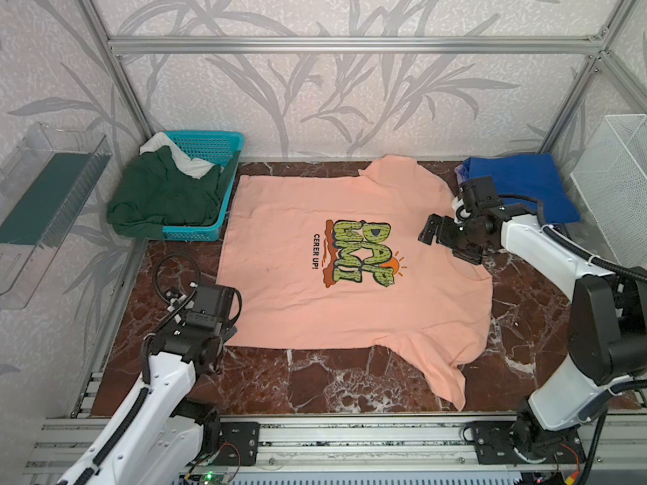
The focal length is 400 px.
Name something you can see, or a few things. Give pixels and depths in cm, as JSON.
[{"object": "dark green t-shirt", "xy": [149, 194], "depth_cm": 105.8}, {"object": "white t-shirt", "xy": [196, 168], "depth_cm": 121.0}]
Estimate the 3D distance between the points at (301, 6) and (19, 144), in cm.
63.5
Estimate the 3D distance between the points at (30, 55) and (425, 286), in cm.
96.1
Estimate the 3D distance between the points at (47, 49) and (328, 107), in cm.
65.9
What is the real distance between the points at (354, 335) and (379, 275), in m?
0.168
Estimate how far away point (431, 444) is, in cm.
76.4
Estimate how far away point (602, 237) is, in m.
0.831
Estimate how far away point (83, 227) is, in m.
0.918
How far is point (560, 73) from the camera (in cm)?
105.9
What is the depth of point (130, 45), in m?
0.961
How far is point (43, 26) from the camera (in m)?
0.789
